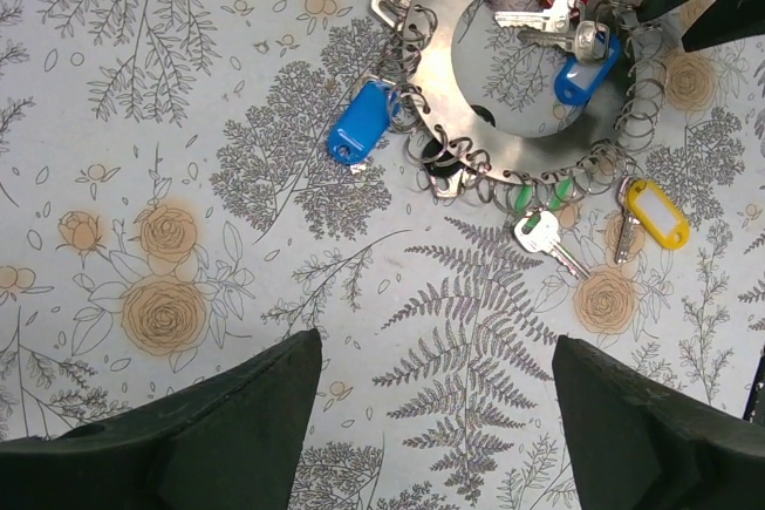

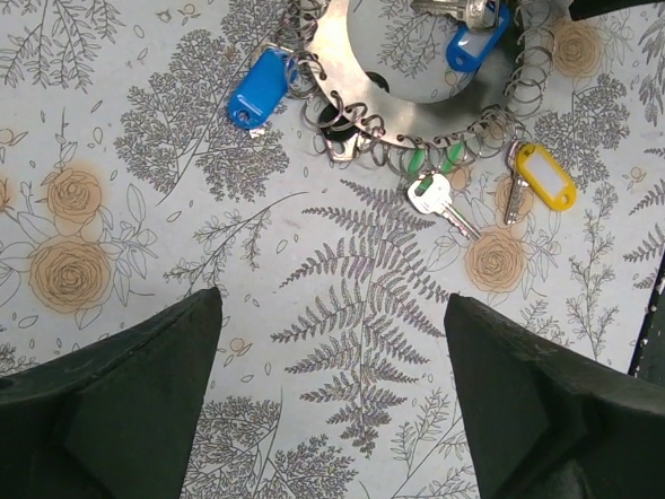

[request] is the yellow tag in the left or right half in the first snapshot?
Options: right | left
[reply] right
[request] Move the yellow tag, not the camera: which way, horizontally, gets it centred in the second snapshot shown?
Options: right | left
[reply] left
